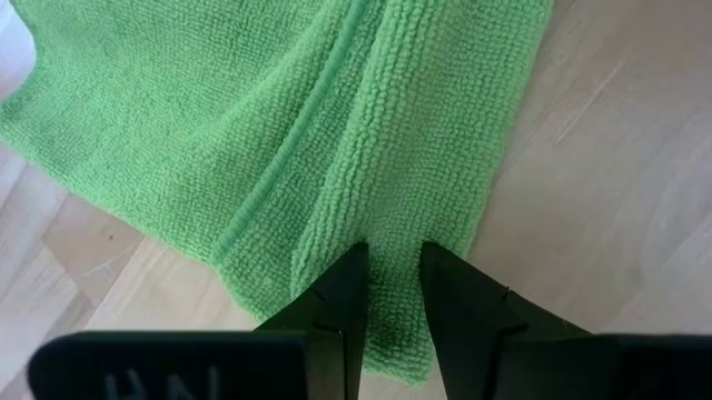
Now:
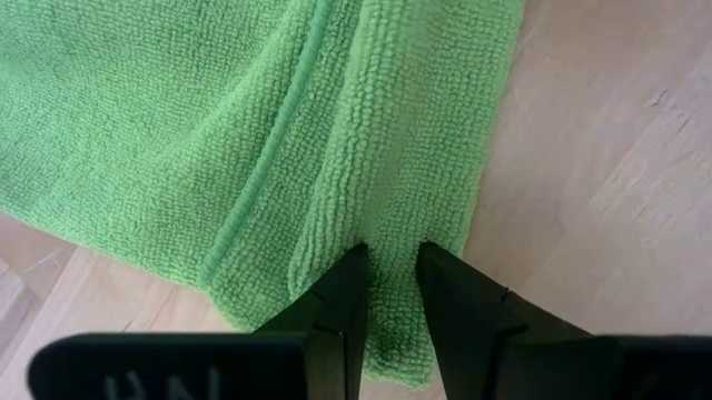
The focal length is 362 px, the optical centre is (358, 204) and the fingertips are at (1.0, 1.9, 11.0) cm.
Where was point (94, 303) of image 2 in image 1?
[144, 311]
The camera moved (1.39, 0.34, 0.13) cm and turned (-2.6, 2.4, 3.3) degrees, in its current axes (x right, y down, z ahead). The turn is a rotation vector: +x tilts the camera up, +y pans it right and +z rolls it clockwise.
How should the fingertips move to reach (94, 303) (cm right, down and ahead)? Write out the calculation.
In image 1: (144, 311)
Lens distortion: small
Without the rotation = (144, 311) rotated by (2.6, -2.4, -3.3) degrees = (132, 309)
Parallax in x = 132 - 94 = 38 px
Pixels from centre = 132 - 358 = -226 px
Depth = (focal length * move right - pixels from centre * move ahead) / parallax = (362 * 1.39 - (-226) * 0.13) / 38 = (503.18 - (-29.38)) / 38 = 532.56 / 38 = 14.0 cm
Right of the camera: about -10.4 cm
Down from the camera: about 3.9 cm
From the fingertips = (right, down, depth) - fingertips = (-10.4, 3.9, 14.0) - (1.0, 1.9, 11.0) = (-11.4, 2.0, 3.0) cm
Between the fingers? no
